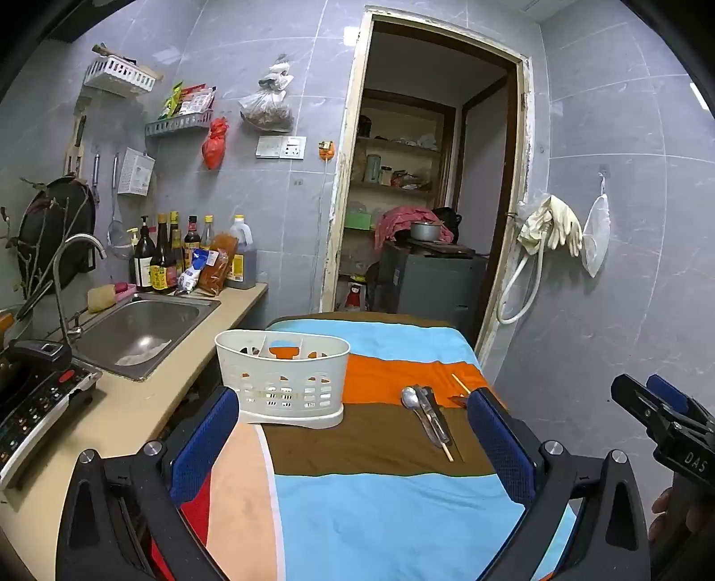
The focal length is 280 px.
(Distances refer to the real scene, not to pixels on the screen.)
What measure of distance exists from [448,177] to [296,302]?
170.7cm

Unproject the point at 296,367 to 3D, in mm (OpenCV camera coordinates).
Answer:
(-71, 70, 338)

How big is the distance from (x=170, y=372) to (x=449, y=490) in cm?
50.5

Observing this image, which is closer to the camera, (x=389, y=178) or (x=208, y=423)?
(x=208, y=423)

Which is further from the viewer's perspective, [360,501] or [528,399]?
[528,399]

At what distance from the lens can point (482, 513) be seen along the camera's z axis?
24.3cm

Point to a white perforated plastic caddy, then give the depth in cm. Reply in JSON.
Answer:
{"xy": [285, 380], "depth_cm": 34.4}

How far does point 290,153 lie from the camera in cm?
82.0

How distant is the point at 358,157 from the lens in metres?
1.99

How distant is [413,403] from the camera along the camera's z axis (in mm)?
455

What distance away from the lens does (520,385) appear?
3.248 feet

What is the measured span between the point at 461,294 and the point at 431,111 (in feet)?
5.21

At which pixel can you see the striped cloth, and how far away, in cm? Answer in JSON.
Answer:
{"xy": [393, 339], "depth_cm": 66.9}

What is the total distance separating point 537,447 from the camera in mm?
64

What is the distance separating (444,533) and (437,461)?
120 mm

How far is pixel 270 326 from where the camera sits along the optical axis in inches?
27.41

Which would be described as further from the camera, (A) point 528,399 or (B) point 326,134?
(A) point 528,399

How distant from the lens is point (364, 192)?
6.986 feet

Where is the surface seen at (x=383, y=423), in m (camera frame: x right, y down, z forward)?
(0.049, 0.177, 0.414)
